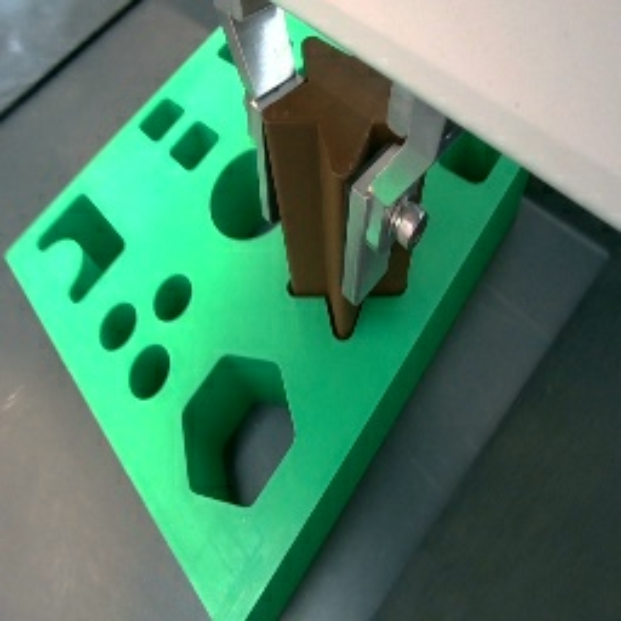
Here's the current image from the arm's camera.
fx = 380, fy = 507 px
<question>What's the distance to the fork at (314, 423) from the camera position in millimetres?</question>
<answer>not in this picture</answer>
<question>the depth at the board at (146, 294) in millimetres?</question>
<answer>194</answer>
